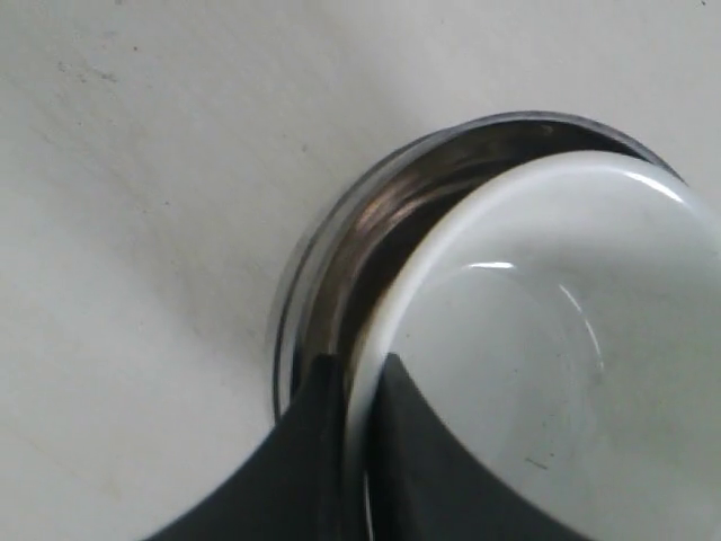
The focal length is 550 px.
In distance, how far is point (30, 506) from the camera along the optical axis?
173mm

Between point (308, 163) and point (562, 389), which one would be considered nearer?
point (562, 389)

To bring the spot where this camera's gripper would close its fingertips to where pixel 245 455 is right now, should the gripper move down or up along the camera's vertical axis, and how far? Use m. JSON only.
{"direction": "down", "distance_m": 0.040}

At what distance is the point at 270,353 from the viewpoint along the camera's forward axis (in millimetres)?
199

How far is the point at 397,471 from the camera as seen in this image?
0.075 m

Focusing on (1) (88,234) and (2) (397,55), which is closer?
(1) (88,234)

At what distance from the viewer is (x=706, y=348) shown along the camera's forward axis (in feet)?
0.485

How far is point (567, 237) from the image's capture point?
150 millimetres

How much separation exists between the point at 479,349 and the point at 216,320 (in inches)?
3.57

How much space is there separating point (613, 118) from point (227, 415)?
0.682ft

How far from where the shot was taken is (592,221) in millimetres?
143

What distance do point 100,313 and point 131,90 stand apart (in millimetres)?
75

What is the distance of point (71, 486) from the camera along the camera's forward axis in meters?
0.177

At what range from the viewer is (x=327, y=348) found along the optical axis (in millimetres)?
135

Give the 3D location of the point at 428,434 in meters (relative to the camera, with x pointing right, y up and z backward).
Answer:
(0.011, -0.028, -0.084)

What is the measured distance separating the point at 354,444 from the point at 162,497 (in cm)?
11.6

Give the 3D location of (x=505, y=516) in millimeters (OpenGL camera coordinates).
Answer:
(16, -30, -63)

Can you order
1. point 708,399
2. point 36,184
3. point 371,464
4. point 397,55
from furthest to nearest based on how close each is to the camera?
point 397,55 > point 36,184 > point 708,399 > point 371,464

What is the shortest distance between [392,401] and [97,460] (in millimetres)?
131

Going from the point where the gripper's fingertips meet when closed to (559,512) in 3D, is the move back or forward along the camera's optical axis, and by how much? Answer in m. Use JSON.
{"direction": "forward", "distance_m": 0.034}

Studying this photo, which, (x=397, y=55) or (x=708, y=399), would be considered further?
(x=397, y=55)

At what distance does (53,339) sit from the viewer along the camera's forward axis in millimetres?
177

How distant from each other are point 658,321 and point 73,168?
0.183 m

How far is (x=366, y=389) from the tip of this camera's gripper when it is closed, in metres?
0.021

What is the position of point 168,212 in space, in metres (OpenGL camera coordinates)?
(-0.065, 0.012, -0.190)

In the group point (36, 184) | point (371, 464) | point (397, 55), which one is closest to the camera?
point (371, 464)

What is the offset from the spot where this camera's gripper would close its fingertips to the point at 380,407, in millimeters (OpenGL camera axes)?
(4, 5, 27)
